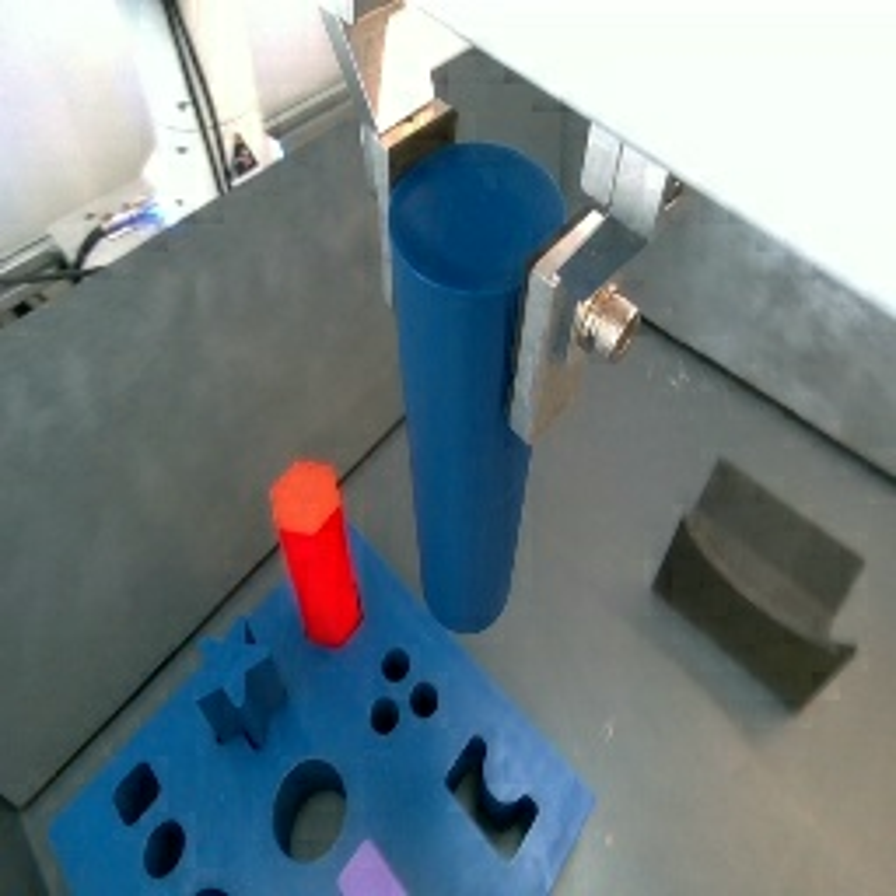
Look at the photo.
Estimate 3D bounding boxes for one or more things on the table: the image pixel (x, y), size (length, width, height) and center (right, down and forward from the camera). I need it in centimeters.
- dark gray curved block: [768, 586], [11.8, 11.0, 6.3], [24.5, 7.0, 42.8] cm

